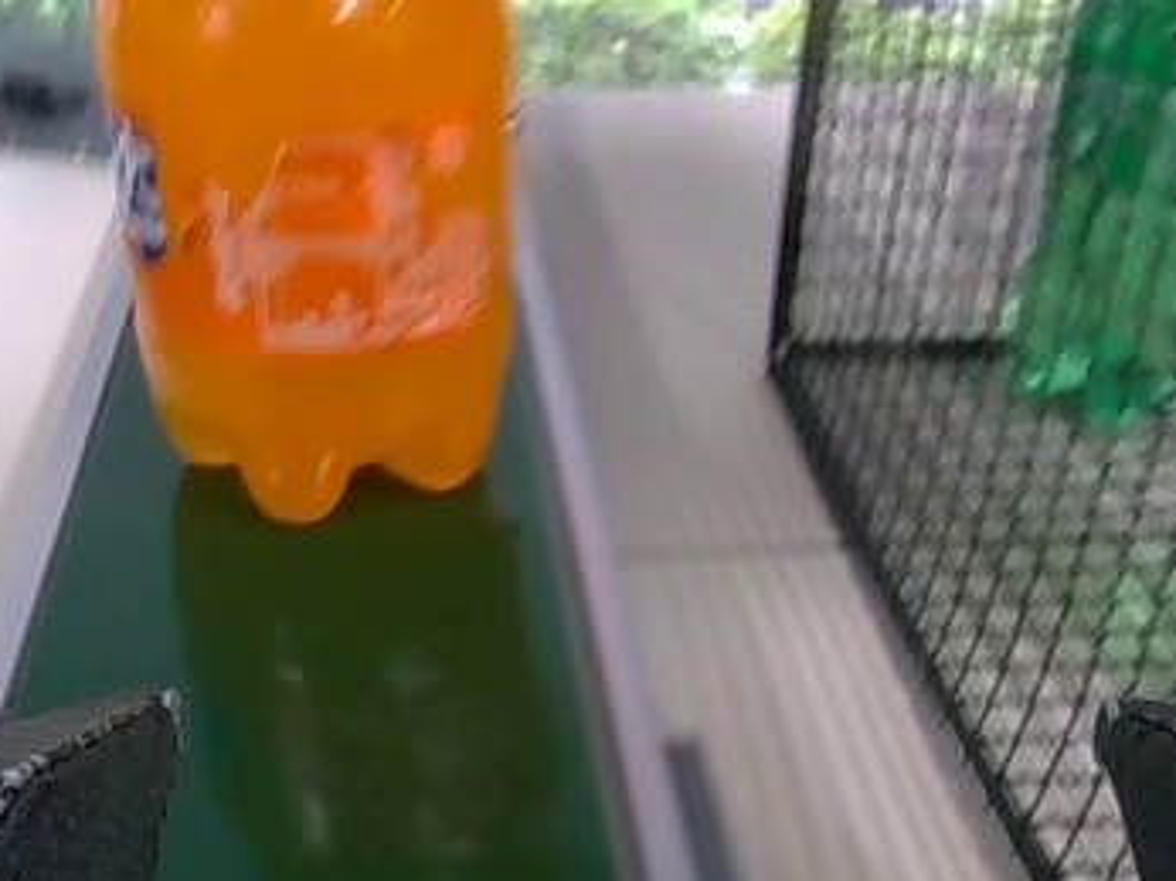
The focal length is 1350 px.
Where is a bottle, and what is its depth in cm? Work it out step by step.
Pixel: (307, 188)
Opposite edges: (124, 166), (508, 166)
Size in the image = 508 - 124 = 384 px
Real size: about 5.9 cm
Distance = focal length * real size / size in the image = 1350 * 5.9 / 384 = 20.7 cm
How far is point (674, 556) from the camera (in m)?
0.327
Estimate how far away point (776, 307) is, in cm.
40.9
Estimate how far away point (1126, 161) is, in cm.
35.3
